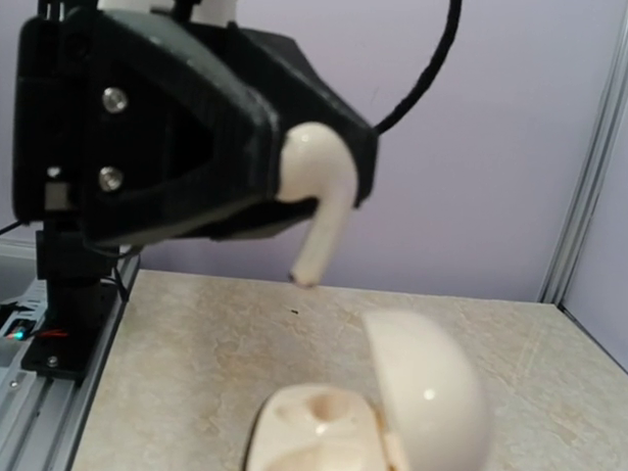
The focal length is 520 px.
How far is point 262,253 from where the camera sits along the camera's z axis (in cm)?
81.8

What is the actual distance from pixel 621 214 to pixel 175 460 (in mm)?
764

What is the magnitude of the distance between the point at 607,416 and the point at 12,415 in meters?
0.666

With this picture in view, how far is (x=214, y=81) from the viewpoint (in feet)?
0.332

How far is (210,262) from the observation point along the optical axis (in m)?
0.809

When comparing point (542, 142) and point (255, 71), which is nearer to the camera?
point (255, 71)

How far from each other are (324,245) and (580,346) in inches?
30.84

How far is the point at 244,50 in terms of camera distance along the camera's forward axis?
15.0cm

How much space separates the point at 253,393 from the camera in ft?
1.744

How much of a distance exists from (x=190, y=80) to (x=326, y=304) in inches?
25.80

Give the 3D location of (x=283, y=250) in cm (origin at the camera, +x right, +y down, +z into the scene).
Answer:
(-4.8, 2.4, 82.1)

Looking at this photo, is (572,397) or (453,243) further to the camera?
(453,243)

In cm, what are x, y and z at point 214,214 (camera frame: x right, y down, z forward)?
(-2.0, -0.4, 10.6)

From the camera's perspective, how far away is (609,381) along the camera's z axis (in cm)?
66.2

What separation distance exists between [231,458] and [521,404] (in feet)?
1.165

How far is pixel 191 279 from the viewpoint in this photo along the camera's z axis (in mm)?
746

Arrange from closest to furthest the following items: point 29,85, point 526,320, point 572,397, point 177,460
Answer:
point 29,85 → point 177,460 → point 572,397 → point 526,320

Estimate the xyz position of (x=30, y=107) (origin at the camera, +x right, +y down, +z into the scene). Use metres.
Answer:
(-0.084, -0.038, 0.140)

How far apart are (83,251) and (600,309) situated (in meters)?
0.795

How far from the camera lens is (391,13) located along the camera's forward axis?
70.8cm

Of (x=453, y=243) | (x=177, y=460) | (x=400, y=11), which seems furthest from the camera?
(x=453, y=243)

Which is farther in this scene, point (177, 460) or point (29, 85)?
point (177, 460)

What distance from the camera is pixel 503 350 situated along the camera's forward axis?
0.701 meters
